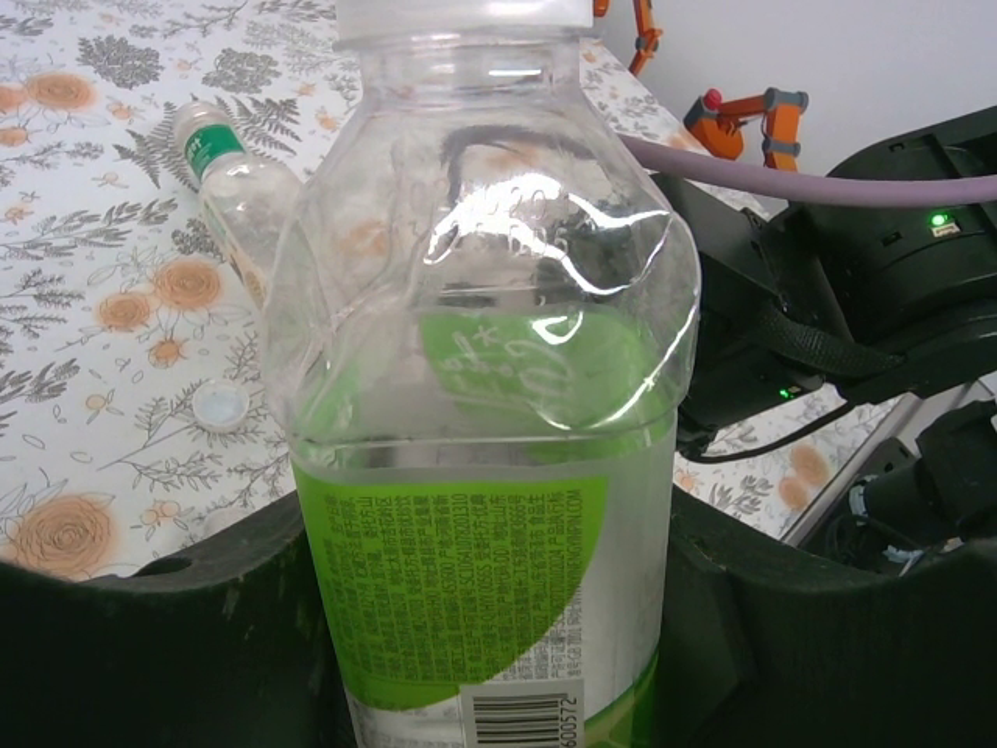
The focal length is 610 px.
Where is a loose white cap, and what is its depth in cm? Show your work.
Location: (218, 410)
Edge pixels: (194, 393), (243, 417)
Apparent size = sqrt((243 - 194)^2 + (417 - 393)^2) = 55 px
True size: about 3.1 cm
Distance = focal length * true size / apparent size = 610 * 3.1 / 55 = 34.4 cm
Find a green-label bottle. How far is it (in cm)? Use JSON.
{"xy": [499, 468], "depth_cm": 7.1}
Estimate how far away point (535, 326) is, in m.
0.070
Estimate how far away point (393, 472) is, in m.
0.072
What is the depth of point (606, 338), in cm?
7.2
